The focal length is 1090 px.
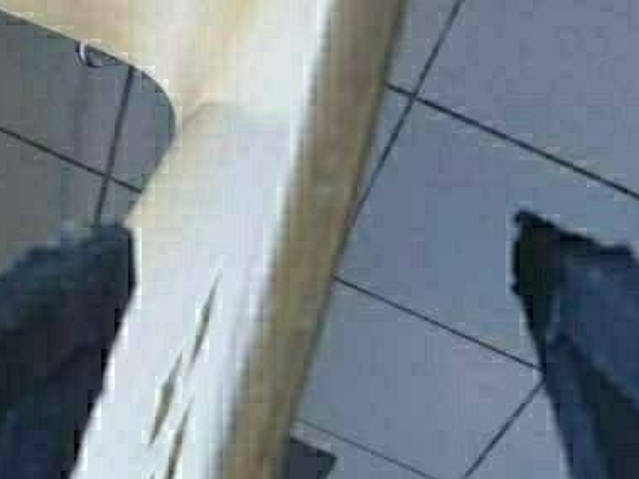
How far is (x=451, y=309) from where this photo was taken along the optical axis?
124.9cm

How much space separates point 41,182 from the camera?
1.237 meters

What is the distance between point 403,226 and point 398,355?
0.208 meters

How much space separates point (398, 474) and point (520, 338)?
0.319m

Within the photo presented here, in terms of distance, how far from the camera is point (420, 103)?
1.065m

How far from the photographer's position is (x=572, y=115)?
1033 mm

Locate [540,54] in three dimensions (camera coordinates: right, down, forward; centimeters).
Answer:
(20.3, -17.0, 99.5)

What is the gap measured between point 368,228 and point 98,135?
30.4 cm

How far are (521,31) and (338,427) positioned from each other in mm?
645

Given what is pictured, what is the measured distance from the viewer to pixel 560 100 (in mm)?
1023

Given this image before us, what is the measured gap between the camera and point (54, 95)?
1.149 m

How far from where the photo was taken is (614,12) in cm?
94.8

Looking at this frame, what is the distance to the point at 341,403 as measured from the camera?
55.25 inches

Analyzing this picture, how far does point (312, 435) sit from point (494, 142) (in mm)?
552

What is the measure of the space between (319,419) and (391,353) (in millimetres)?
171

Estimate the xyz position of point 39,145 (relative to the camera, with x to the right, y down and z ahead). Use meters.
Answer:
(-0.304, -0.102, 1.204)

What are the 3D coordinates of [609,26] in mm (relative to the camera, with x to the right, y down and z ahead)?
(258, -190, 960)

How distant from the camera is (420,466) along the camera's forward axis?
4.755 feet
